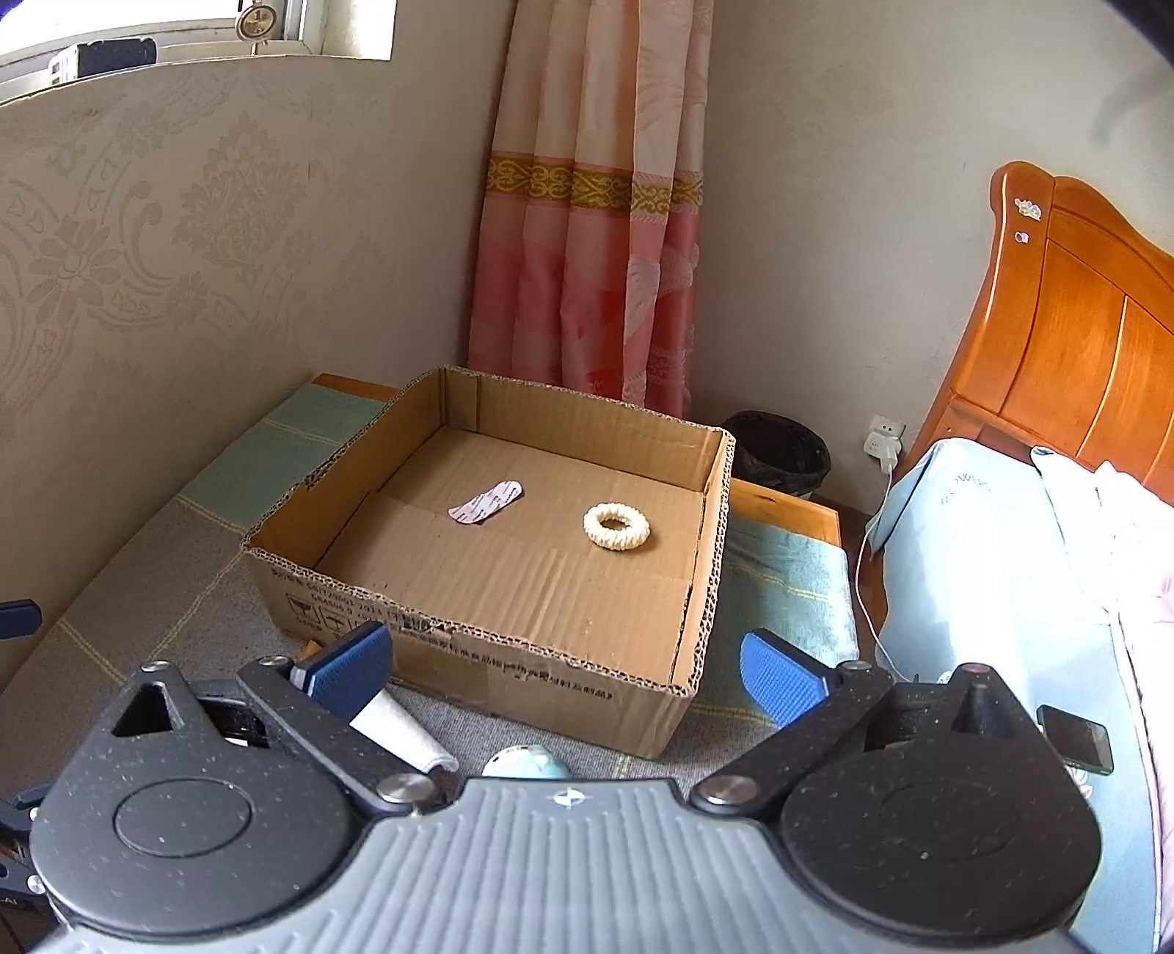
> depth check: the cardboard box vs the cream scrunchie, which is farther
the cream scrunchie
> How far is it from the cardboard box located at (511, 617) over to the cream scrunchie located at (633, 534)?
10.7 centimeters
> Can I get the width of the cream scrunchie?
4.7 centimeters
